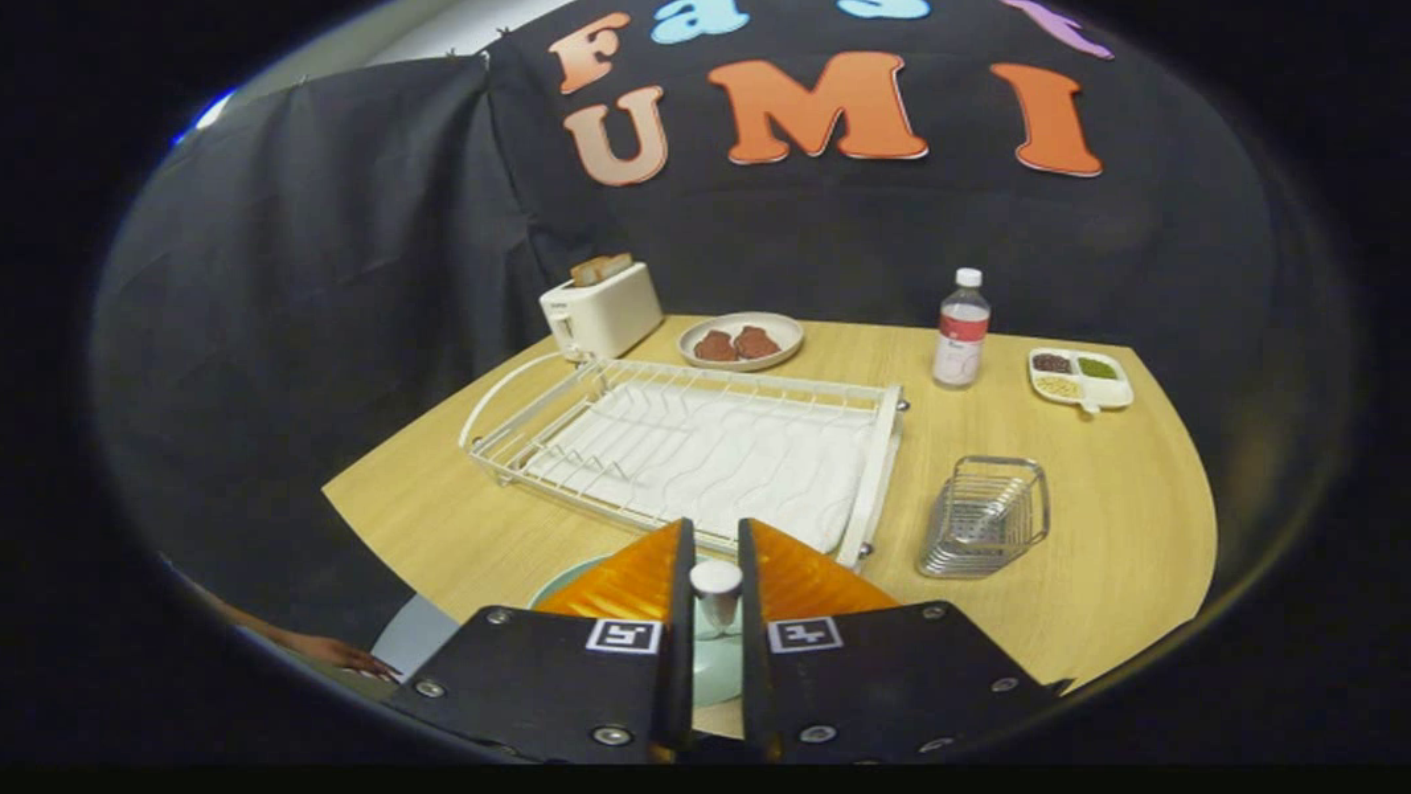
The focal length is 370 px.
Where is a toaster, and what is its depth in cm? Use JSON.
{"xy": [606, 315], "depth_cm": 67.8}
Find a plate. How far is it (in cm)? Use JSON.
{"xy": [776, 324], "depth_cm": 67.8}
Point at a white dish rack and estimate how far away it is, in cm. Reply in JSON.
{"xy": [653, 441], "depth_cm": 48.5}
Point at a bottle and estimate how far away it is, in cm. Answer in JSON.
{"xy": [964, 315], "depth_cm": 37.4}
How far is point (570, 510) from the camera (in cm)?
39.6
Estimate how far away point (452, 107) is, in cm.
71.4
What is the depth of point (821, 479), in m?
0.375
